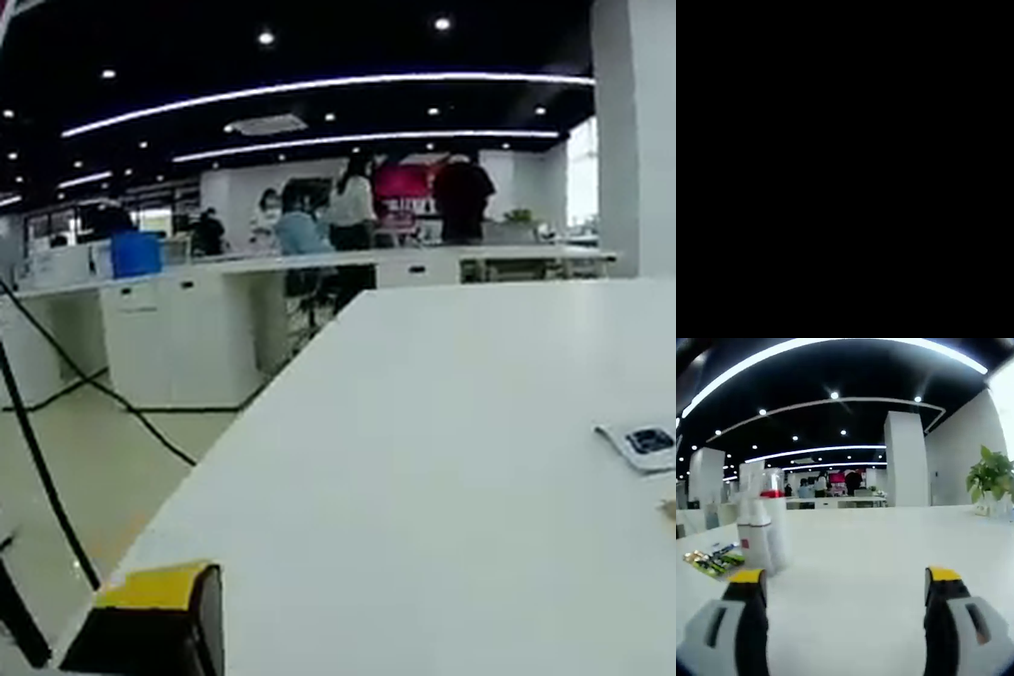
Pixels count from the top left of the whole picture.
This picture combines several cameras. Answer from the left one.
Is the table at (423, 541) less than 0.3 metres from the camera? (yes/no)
Yes
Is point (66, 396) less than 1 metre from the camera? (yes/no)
No
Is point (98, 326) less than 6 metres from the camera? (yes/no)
Yes
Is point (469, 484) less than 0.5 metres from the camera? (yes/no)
Yes
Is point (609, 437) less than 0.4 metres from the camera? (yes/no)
Yes
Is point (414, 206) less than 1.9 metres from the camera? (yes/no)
No
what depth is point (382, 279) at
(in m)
Approximately 2.42 metres
